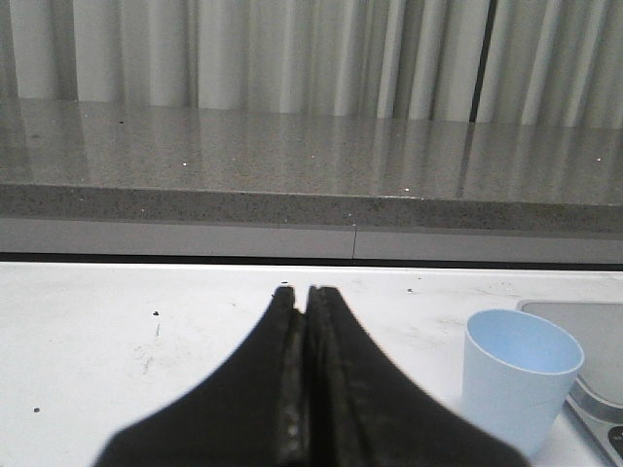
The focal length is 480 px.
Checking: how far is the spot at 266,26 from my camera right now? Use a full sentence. The distance between the lens and the spot at 266,26 is 111.7 cm.
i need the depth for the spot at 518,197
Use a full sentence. The camera sees the spot at 518,197 at a depth of 61.1 cm.
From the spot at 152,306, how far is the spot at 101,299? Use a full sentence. In the real scene, the spot at 152,306 and the spot at 101,299 are separated by 5.6 cm, point to point.
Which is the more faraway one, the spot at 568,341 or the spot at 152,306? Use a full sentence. For the spot at 568,341 versus the spot at 152,306, the deeper object is the spot at 152,306.
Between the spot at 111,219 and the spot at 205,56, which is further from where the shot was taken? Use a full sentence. Between the spot at 111,219 and the spot at 205,56, the one that lies farther from the camera is the spot at 205,56.
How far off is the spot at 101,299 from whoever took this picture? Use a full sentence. In camera coordinates, the spot at 101,299 has a depth of 50.2 cm.
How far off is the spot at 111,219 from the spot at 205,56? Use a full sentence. The distance from the spot at 205,56 to the spot at 111,219 is 66.0 cm.
